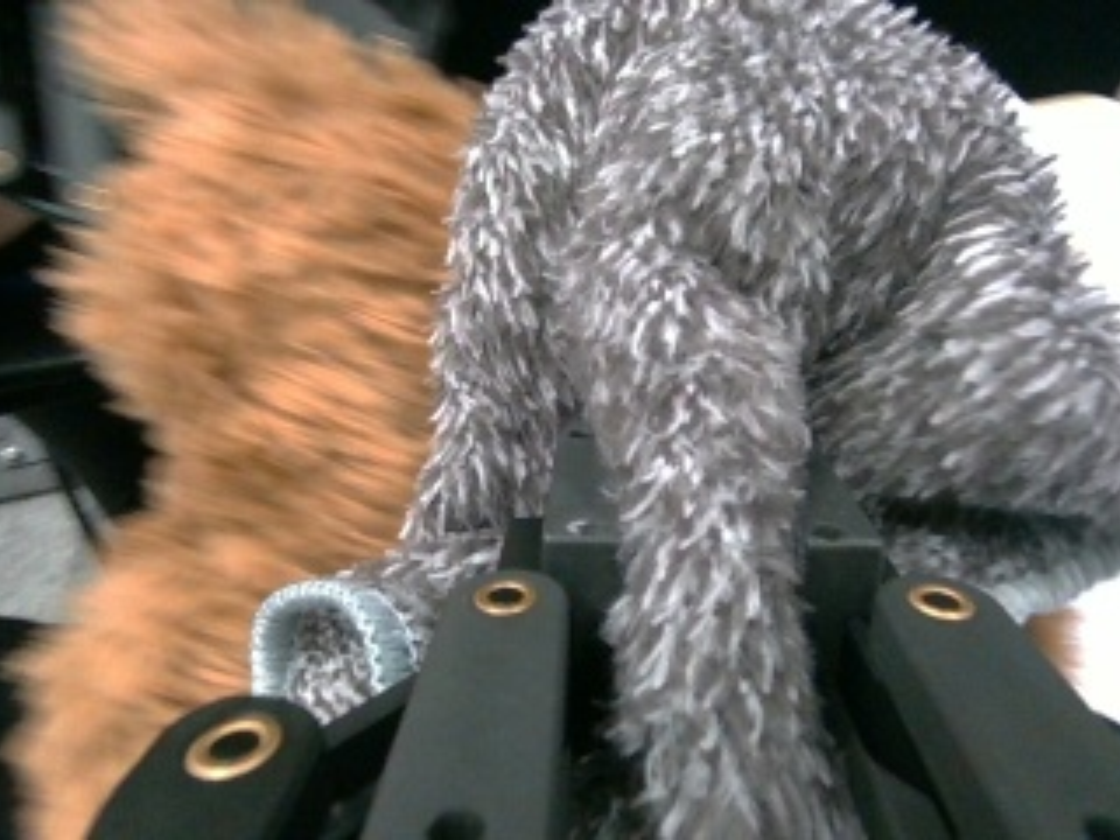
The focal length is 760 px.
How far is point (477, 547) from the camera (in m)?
0.10
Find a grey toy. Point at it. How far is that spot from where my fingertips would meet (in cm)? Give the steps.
Where the fingertips would meet: pixel (661, 464), depth ≈ 11.2 cm
Grey toy: pixel (768, 271), depth ≈ 8.3 cm
Ahead = object depth − fingertip depth = 8.3 − 11.2 = -2.9 cm
Right of the fingertips ≈ 0.9 cm
Down from the fingertips ≈ -2.3 cm
Straight-line distance = √(ahead² + right² + down²) = √((-2.9)² + 0.9² + (-2.3)²) = 3.8 cm
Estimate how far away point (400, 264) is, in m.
0.15
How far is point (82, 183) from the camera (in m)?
0.15
